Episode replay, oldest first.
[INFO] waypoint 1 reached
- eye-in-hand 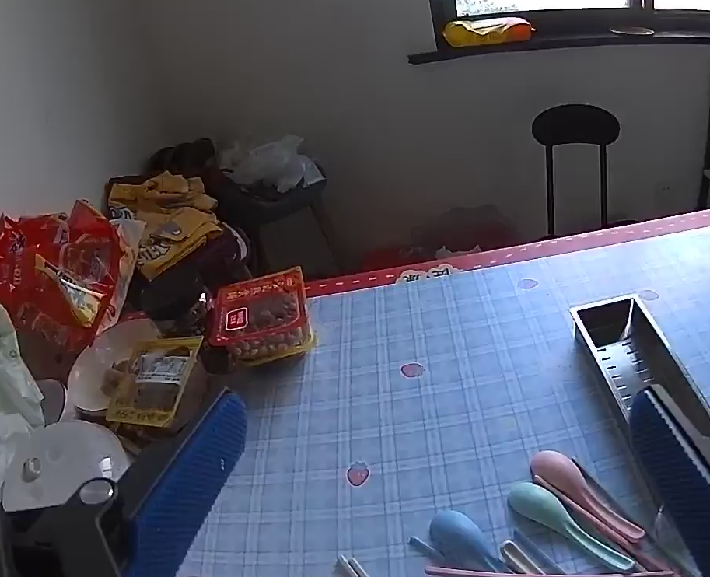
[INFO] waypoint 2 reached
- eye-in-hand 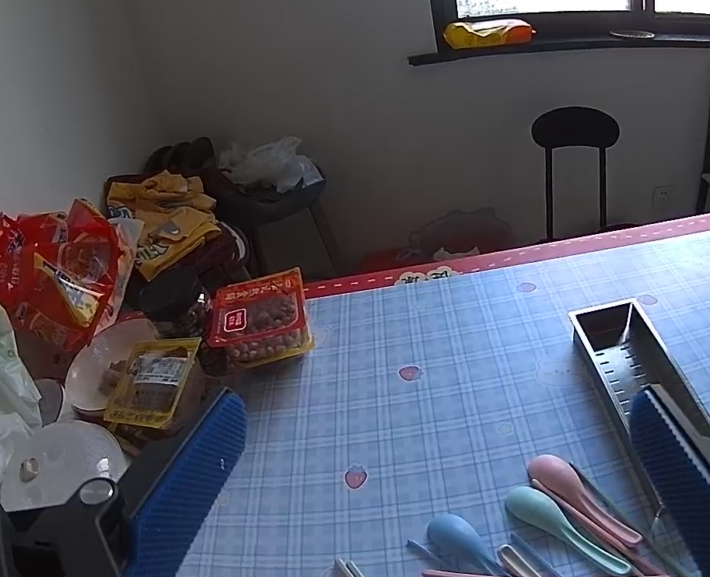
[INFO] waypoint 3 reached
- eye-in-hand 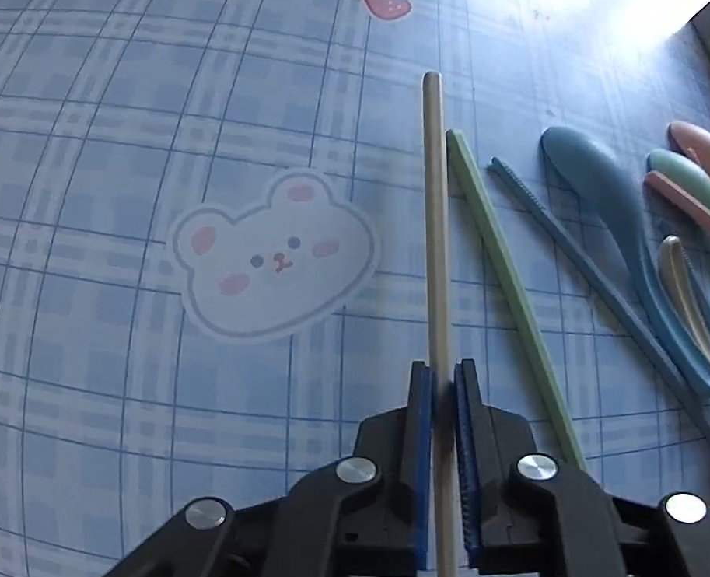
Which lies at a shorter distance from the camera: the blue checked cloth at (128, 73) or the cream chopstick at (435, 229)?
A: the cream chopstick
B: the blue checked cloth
A
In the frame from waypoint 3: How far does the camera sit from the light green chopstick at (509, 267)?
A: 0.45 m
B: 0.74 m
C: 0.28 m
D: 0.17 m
D
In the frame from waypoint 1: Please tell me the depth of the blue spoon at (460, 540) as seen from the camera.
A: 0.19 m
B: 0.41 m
B
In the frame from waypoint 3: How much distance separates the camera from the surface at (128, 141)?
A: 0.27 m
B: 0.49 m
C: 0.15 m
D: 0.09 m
C
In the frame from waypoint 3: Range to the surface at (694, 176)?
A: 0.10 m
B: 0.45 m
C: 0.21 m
C
